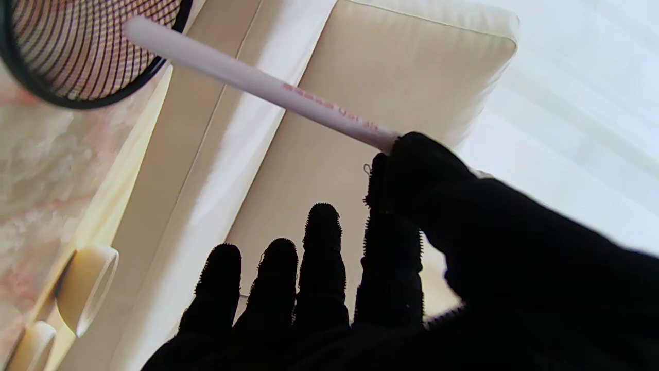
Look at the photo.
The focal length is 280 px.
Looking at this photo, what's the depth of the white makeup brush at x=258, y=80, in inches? 3.7
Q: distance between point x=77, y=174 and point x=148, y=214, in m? 0.082
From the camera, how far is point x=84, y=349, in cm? 35.3
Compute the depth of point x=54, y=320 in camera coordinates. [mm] 383
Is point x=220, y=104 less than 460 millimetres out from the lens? yes
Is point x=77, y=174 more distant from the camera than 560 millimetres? no
